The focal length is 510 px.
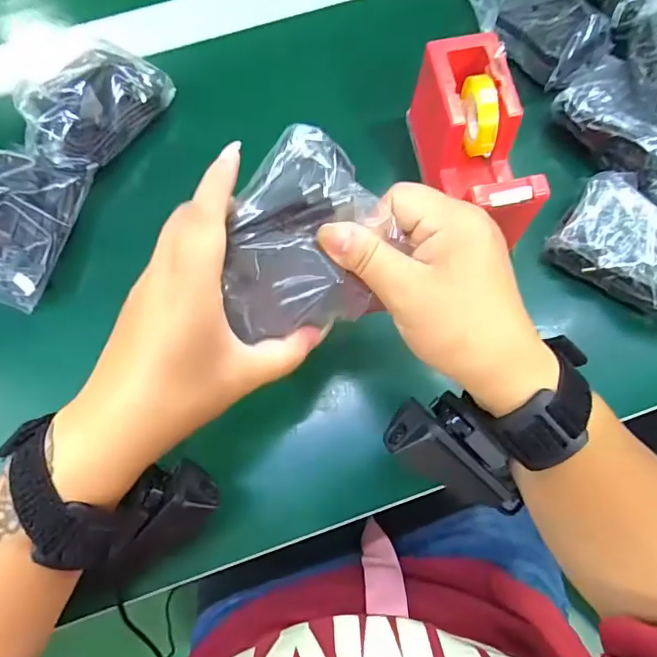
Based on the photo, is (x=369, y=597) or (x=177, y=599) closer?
(x=369, y=597)

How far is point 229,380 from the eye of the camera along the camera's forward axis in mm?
235

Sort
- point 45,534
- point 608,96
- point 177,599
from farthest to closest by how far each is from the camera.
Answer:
point 177,599
point 608,96
point 45,534

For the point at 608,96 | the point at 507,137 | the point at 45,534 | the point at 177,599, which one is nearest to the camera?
the point at 45,534

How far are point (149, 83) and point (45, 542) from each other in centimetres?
32.3

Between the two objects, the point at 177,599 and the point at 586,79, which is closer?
the point at 586,79

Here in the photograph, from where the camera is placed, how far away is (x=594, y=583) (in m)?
0.26

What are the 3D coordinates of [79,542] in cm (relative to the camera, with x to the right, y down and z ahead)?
(-10.9, 9.4, 22.3)

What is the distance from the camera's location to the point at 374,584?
40.1cm

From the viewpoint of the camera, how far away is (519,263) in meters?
0.42

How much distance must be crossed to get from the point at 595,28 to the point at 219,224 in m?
0.36

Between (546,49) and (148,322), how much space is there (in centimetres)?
36.1

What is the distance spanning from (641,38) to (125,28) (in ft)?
1.31

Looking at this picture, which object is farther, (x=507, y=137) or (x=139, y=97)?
(x=139, y=97)

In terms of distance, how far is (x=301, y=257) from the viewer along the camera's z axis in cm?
23.7

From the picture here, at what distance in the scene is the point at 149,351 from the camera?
0.723 ft

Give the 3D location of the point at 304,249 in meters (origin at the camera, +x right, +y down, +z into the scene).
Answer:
(-0.011, -0.036, 0.234)

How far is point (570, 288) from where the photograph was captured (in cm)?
38.4

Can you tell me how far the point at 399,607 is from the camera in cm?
38.3

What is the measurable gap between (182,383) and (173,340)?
2.0 cm

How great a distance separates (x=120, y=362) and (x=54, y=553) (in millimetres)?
87

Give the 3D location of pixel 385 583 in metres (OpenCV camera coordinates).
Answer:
(0.045, 0.202, 0.402)

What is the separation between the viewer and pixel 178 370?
22.1 centimetres
